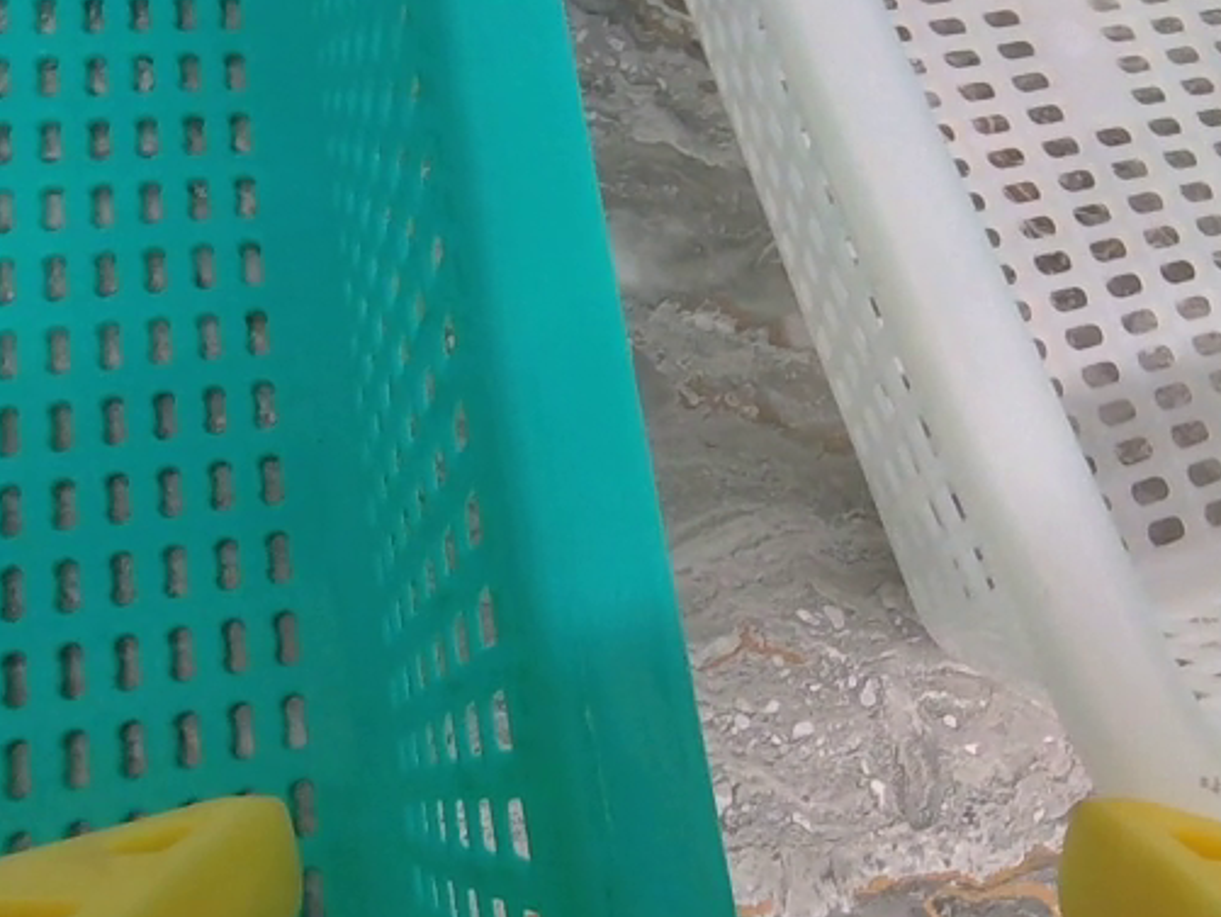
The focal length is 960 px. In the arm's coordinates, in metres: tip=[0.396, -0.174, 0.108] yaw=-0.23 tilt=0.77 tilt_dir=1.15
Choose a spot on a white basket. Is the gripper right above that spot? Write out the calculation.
White basket: pixel (1132, 127)
Where the gripper would land: (679, 851)
Offset right in the picture ≈ 0.130 m
Offset up in the picture ≈ 0.165 m
Picture right, in the arm's axes = (cos(yaw), sin(yaw)) = (cos(-0.23), sin(-0.23)) = (0.974, -0.228)
Picture up, in the arm's axes = (-sin(yaw), cos(yaw)) = (0.228, 0.974)
Move = offset right × picture right + offset up × picture up = 0.130 × (0.974, -0.228) + 0.165 × (0.228, 0.974) = (0.164, 0.131) m
Target = tip + move = (0.396, -0.174) + (0.164, 0.131) = (0.560, -0.043) m
Distance to move = √(0.164² + 0.131²) = 0.210 m
Lined up (within 0.02 m)? 0.210 ≥ 0.02, so no
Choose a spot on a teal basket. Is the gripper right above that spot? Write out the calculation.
Teal basket: pixel (268, 490)
Where the gripper would land: (679, 851)
Offset right in the picture ≈ -0.064 m
Offset up in the picture ≈ 0.060 m
Picture right, in the arm's axes = (cos(yaw), sin(yaw)) = (cos(-0.23), sin(-0.23)) = (0.974, -0.228)
Picture up, in the arm's axes = (-sin(yaw), cos(yaw)) = (0.228, 0.974)
Move = offset right × picture right + offset up × picture up = -0.064 × (0.974, -0.228) + 0.060 × (0.228, 0.974) = (-0.049, 0.073) m
Target = tip + move = (0.396, -0.174) + (-0.049, 0.073) = (0.347, -0.101) m
Distance to move = √((-0.049)² + 0.073²) = 0.088 m
Lined up (within 0.02 m)? 0.088 ≥ 0.02, so no
